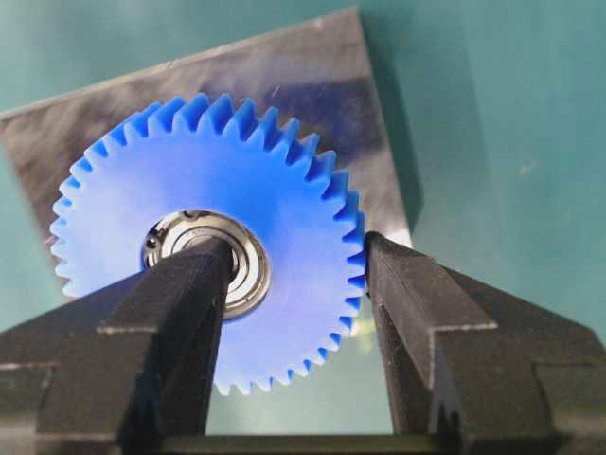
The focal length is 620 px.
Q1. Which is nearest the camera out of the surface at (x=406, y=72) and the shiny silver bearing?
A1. the shiny silver bearing

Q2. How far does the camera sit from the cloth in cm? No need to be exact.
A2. I don't see any cloth in this image.

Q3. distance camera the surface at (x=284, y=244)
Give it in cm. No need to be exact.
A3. approx. 15 cm

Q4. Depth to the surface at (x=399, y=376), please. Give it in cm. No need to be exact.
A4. approx. 12 cm

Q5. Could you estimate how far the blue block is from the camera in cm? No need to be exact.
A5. I don't see any blue block in this image.

